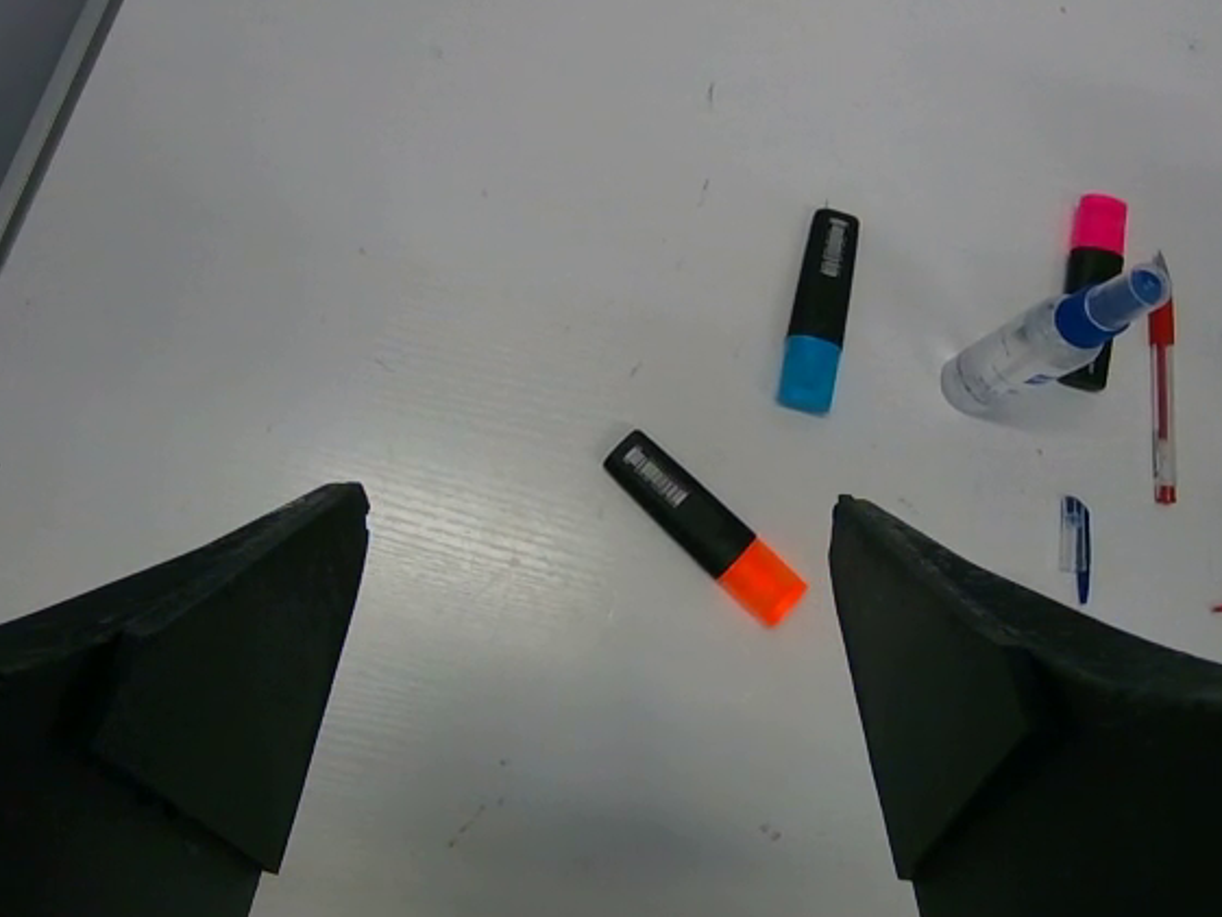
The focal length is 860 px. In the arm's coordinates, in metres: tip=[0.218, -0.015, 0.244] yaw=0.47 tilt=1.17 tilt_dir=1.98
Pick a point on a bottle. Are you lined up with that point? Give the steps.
Bottle: at (1031, 343)
Going straight down, the gripper lands at: (537, 600)
Offset right in the picture ≈ 0.196 m
Offset up in the picture ≈ 0.101 m
Picture right, in the arm's axes = (cos(yaw), sin(yaw)) = (cos(0.47), sin(0.47)) = (0.892, 0.453)
Picture up, in the arm's axes = (-sin(yaw), cos(yaw)) = (-0.453, 0.892)
Move = offset right × picture right + offset up × picture up = 0.196 × (0.892, 0.453) + 0.101 × (-0.453, 0.892) = (0.129, 0.179) m
Goal = tip + move = (0.218, -0.015) + (0.129, 0.179) = (0.347, 0.164) m
Length of the move = √(0.129² + 0.179²) = 0.221 m
Lined up (within 0.02 m)? 0.221 ≥ 0.02, so no
